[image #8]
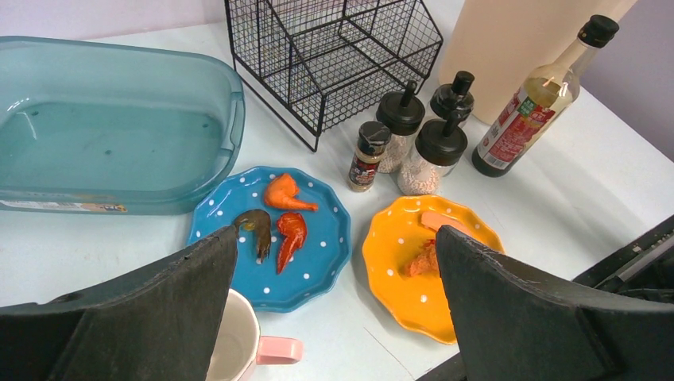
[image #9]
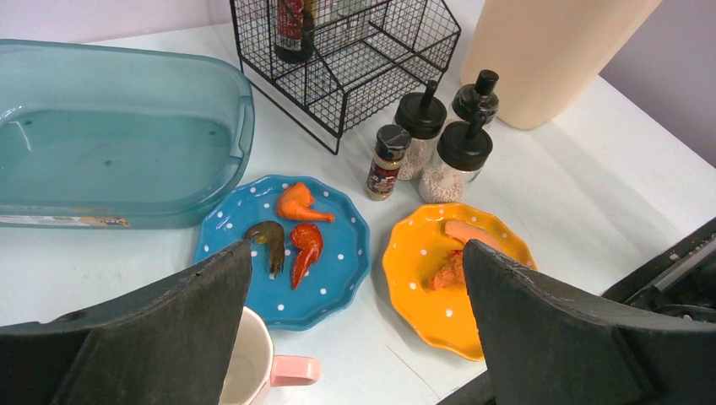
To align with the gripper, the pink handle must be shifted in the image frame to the right.
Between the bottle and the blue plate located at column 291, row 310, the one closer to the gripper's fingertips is the blue plate.
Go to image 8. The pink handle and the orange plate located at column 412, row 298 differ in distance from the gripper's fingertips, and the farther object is the orange plate.
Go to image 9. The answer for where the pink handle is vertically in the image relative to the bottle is down.
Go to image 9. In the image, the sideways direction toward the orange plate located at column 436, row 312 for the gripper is right.
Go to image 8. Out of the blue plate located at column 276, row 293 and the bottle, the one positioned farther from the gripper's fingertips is the bottle.
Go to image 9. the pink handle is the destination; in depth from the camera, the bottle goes closer
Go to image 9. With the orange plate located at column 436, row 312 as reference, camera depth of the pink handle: closer.
